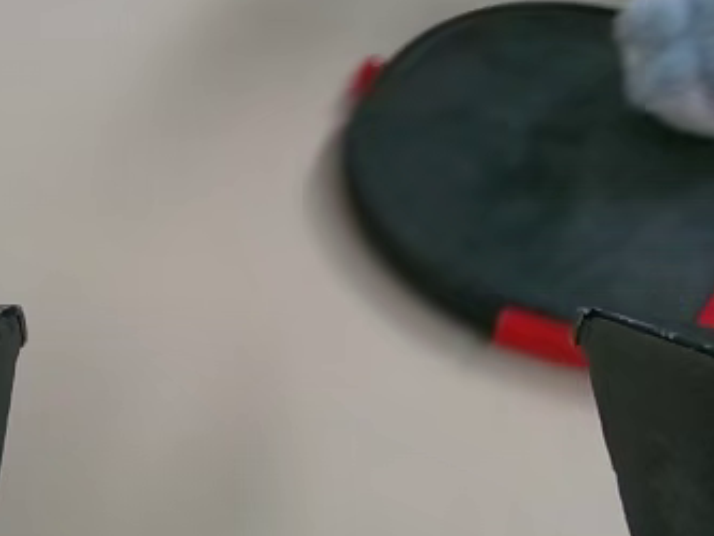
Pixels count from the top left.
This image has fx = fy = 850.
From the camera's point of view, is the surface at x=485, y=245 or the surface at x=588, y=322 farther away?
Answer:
surface at x=485, y=245
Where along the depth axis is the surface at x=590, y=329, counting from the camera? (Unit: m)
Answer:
0.111
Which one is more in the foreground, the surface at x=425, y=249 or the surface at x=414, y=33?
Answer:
surface at x=425, y=249
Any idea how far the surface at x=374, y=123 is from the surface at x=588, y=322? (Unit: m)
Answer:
0.209
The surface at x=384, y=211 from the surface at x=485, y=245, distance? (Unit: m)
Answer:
0.035
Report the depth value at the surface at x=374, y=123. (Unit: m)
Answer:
0.311
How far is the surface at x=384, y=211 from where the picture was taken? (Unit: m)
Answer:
0.286
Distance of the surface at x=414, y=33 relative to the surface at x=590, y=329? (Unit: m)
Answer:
0.284
